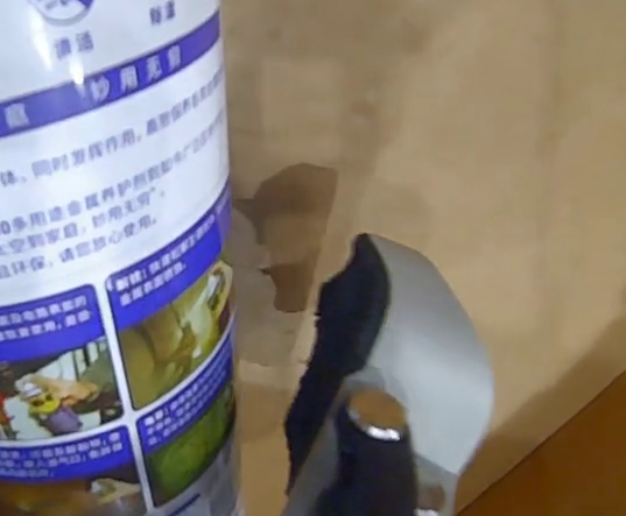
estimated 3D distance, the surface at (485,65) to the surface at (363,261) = 48 millimetres
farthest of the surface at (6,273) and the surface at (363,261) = The surface at (363,261)
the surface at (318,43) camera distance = 111 millimetres
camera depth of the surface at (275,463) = 189 millimetres
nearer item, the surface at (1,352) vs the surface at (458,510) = The surface at (1,352)
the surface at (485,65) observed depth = 122 millimetres
